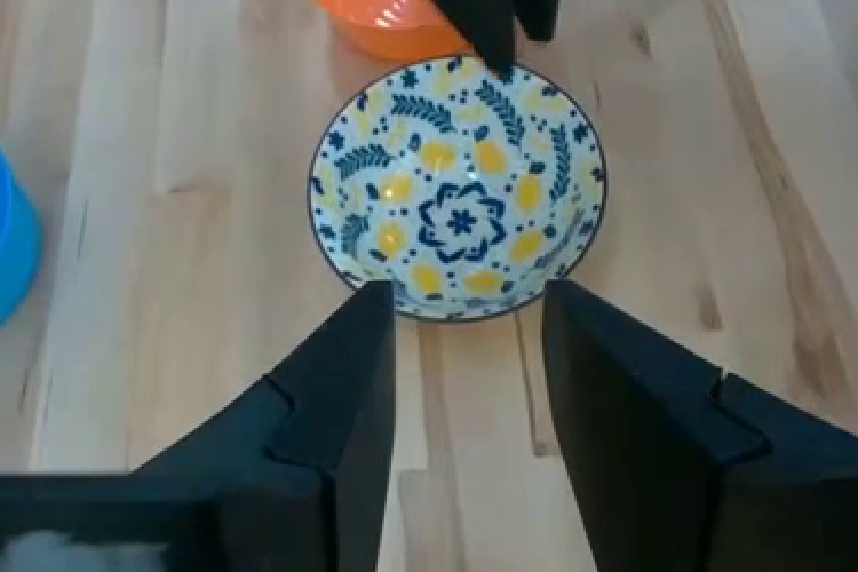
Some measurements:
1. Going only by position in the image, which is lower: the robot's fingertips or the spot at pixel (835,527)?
The spot at pixel (835,527).
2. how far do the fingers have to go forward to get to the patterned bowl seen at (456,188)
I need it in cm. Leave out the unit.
23.2
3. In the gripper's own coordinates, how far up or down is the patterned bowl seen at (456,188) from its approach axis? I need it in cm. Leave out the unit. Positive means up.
-6.4
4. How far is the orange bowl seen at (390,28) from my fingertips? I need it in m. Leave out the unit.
0.264
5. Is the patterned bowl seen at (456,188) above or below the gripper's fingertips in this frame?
Above.
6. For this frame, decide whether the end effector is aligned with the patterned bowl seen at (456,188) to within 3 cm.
No.
